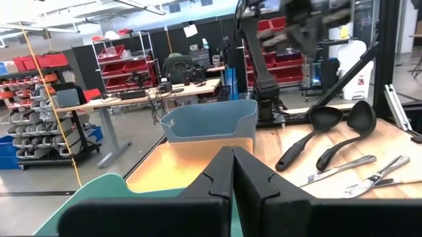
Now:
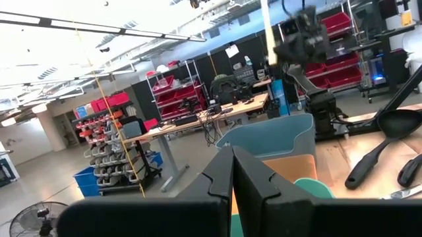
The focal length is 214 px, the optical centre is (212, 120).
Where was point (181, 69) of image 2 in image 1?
[134, 40]
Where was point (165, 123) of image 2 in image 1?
[109, 95]
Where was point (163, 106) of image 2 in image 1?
[108, 77]
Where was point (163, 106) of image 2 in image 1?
[109, 78]
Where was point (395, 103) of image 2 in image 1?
[325, 100]
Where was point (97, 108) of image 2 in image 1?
[23, 68]
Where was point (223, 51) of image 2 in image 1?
[181, 29]
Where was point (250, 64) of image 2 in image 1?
[206, 47]
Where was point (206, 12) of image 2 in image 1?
out of view
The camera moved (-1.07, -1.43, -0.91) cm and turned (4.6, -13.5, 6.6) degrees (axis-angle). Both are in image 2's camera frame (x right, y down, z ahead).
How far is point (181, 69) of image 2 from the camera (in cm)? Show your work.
Same point in image 1: (134, 40)
Lens distortion: small
Without the rotation = (134, 40) rotated by (-4.6, 13.5, -6.6) degrees = (182, 69)
Shift in x = 182 - 181 = 1 px, too small to triangulate
Depth by eye ≈ 487.3 cm
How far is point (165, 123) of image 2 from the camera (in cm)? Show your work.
Same point in image 1: (109, 95)
Lens distortion: small
Without the rotation = (109, 95) rotated by (-4.6, 13.5, -6.6) degrees = (165, 122)
Shift in y = 122 - 123 = -1 px, too small to triangulate
Depth by eye ≈ 274.5 cm
